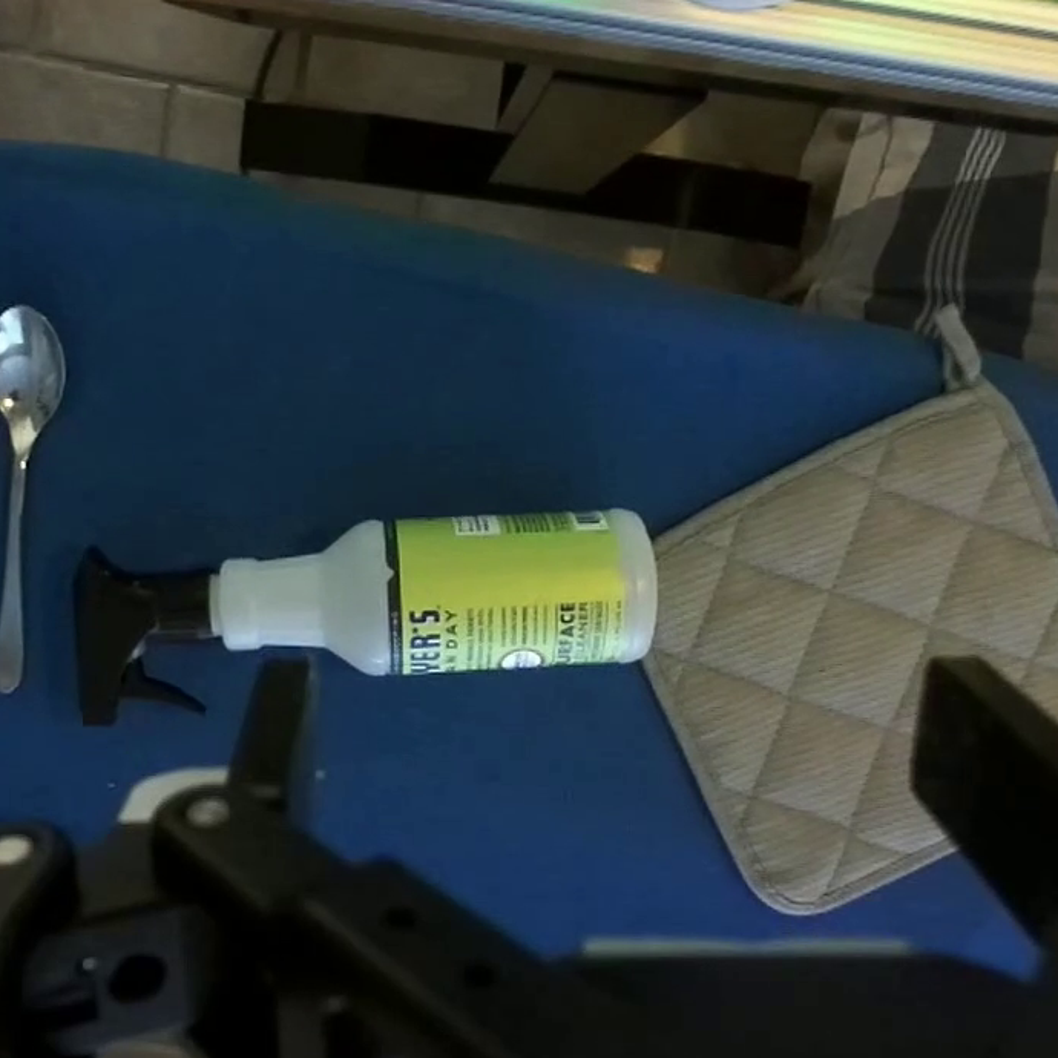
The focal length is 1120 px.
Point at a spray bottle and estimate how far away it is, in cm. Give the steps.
Pixel: (486, 592)
Endpoints: (77, 639), (656, 580)
Size in pixels = √((656 − 77)² + (639 − 580)²) = 582 px
Real size ≈ 24.6 cm
Depth = focal length × real size ÷ size in pixels = 1120 × 24.6 ÷ 582 = 47.3 cm
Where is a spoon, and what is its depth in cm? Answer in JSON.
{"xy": [23, 347], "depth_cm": 48.1}
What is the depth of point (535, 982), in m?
0.085
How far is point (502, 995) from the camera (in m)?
0.083
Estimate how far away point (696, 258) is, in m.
1.324
